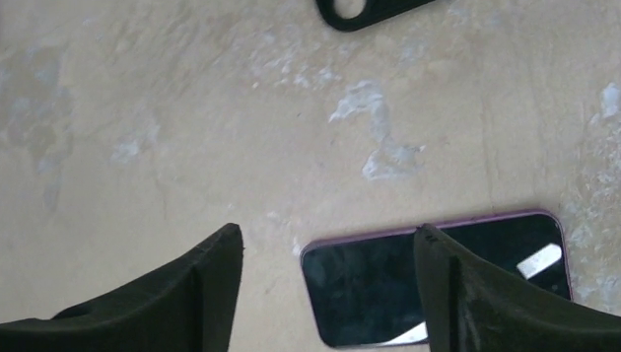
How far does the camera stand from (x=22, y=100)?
1.003 ft

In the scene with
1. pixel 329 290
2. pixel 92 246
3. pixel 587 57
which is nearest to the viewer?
pixel 587 57

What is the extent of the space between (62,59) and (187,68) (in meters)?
0.092

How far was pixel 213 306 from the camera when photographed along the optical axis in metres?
0.112

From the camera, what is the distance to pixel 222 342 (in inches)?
4.81

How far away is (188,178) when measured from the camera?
27.9 cm

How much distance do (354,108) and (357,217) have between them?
0.063m

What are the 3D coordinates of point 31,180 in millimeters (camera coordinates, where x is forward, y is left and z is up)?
(318, 202, -4)

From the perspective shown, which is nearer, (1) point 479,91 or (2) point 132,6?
(1) point 479,91

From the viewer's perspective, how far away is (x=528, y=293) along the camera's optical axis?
3.34 inches

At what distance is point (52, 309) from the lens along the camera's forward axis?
33.8cm

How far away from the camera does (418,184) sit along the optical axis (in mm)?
236

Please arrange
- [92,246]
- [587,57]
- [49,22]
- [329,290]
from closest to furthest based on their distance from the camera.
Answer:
[587,57] < [329,290] < [49,22] < [92,246]

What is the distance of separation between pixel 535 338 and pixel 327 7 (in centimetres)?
20.6

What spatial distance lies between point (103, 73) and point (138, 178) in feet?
0.231

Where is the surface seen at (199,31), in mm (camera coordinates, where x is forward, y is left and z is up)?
(257, 65, 85)

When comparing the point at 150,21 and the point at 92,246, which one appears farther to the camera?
the point at 92,246

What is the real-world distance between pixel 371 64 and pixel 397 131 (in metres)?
0.039

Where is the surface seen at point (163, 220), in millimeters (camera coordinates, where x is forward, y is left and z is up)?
(291, 98, -30)

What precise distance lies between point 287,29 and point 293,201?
9.9 cm

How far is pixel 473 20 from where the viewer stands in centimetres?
21.3

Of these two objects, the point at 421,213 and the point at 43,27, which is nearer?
the point at 421,213

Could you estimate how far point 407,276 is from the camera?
0.242 m
